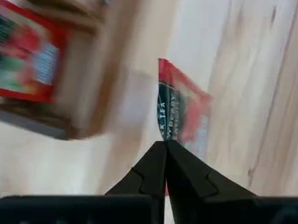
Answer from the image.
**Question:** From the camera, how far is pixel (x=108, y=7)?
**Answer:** about 168 mm

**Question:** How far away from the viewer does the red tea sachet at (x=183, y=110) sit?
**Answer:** about 127 mm

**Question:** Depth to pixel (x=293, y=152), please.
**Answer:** about 191 mm

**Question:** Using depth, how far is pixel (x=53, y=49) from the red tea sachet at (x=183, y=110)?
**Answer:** about 127 mm

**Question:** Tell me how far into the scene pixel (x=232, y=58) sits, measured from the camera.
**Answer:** about 198 mm

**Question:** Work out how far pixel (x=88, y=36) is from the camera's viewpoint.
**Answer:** about 202 mm

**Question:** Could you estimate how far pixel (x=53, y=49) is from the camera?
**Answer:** about 189 mm

